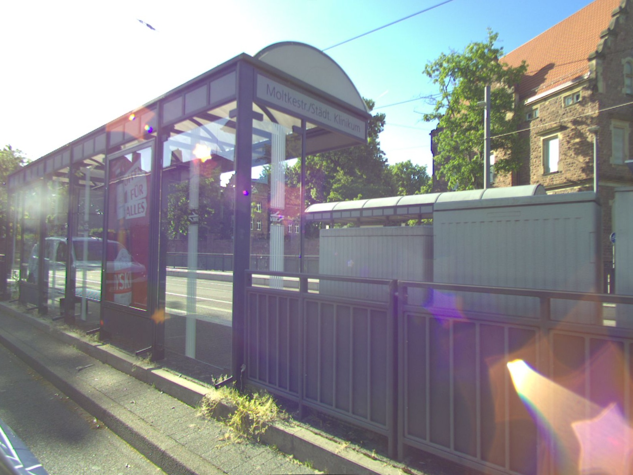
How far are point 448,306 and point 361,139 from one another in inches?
304

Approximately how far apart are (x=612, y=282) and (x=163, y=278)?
3.74 meters

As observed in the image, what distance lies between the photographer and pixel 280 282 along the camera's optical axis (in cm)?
1581

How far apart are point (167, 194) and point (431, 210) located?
968 centimetres

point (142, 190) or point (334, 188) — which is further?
point (334, 188)

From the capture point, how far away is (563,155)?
88.2 feet

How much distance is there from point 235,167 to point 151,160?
4.83 ft

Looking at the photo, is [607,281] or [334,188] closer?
[607,281]

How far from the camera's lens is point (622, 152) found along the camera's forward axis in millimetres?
25617

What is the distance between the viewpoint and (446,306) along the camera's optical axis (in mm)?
10860

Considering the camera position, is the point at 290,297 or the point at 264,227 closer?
the point at 290,297

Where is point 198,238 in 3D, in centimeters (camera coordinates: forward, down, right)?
(346, 1, -104)

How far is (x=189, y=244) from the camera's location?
3.59 meters

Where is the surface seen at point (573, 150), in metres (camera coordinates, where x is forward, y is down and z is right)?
(26.27, -5.62, 17.04)

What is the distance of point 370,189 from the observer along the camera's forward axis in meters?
37.9

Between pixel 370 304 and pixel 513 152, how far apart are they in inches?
981

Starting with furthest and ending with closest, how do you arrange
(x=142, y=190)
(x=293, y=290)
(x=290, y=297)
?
(x=293, y=290)
(x=290, y=297)
(x=142, y=190)

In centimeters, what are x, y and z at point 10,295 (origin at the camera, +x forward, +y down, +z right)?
(877, 125, -682)

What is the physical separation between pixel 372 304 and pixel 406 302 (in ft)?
3.63

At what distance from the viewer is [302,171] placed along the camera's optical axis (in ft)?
12.0

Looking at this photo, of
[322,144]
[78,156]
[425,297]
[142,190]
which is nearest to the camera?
[142,190]

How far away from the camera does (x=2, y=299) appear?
8.51 meters

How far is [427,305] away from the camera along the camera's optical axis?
11088 mm
